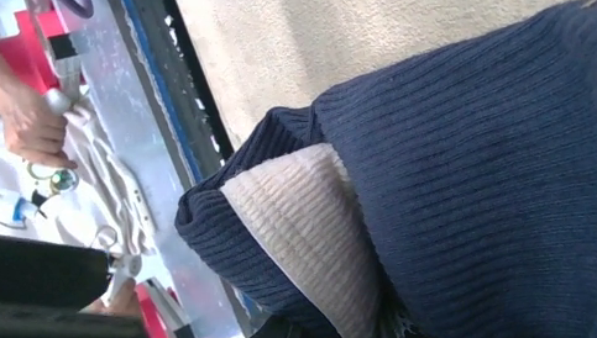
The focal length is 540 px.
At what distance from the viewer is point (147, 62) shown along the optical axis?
1.030 ft

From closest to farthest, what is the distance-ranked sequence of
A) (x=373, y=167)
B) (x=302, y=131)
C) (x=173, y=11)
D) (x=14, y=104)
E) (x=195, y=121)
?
(x=373, y=167) → (x=302, y=131) → (x=173, y=11) → (x=195, y=121) → (x=14, y=104)

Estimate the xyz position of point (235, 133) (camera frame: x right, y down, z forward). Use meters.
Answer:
(-0.027, -0.015, 0.239)

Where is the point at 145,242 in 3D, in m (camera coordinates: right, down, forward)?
(-0.291, 0.142, 1.068)

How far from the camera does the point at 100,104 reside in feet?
2.252

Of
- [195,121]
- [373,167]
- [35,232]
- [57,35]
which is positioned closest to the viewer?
[373,167]

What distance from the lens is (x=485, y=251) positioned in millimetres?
86

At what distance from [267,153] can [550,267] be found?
0.069 meters

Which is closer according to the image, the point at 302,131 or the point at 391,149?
the point at 391,149

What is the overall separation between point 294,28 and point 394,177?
0.216ft

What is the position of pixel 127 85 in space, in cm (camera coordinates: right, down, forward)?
(-12.6, -6.2, 41.5)

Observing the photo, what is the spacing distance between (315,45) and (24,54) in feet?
2.919

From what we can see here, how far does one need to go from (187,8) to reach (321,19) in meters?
0.118

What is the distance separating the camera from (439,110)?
8.7 centimetres

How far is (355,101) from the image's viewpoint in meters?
0.105

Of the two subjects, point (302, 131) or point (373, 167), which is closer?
point (373, 167)

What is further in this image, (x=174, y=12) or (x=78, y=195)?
(x=78, y=195)

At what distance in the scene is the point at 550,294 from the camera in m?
0.080

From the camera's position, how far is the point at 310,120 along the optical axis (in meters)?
0.123

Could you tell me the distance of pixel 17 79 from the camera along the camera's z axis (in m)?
0.868

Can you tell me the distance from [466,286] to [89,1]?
16.02 inches

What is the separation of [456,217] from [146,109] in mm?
326

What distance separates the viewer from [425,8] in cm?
9.4
